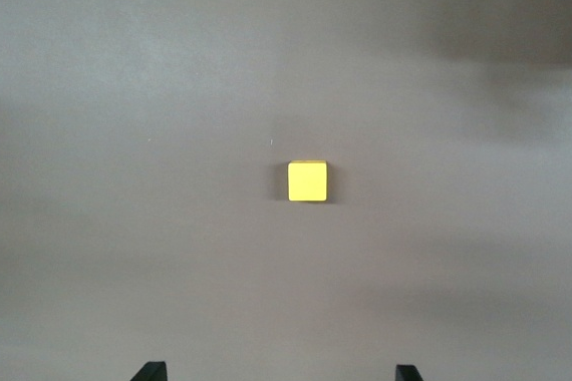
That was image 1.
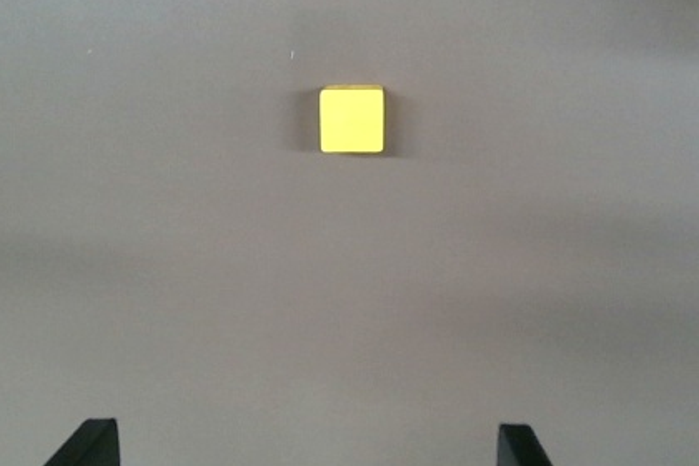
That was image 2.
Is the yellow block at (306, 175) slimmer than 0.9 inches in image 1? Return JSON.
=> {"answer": false}
